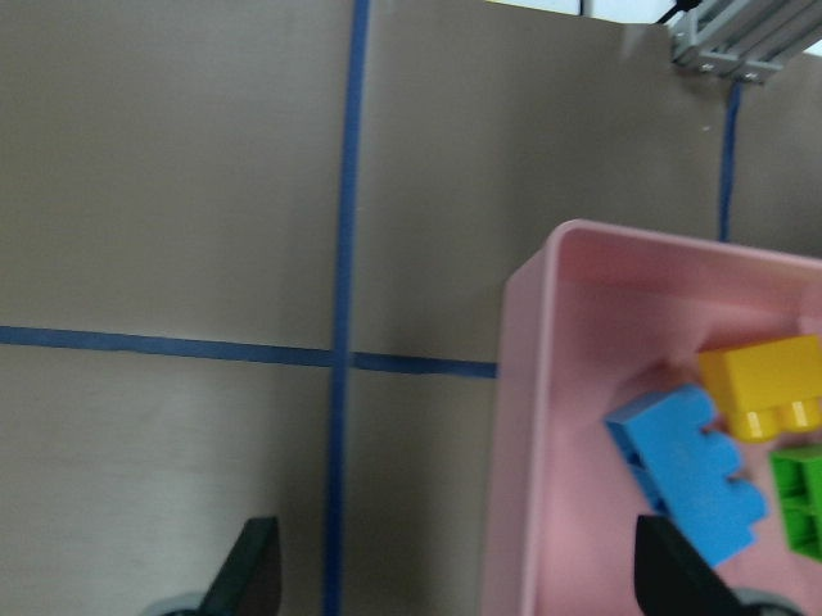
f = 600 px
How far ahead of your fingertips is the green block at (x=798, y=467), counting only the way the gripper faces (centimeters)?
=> about 20.2 centimeters
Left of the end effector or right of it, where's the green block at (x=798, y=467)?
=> right
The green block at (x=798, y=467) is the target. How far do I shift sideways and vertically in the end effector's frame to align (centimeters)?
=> right by 22.3 centimeters, down by 6.3 centimeters
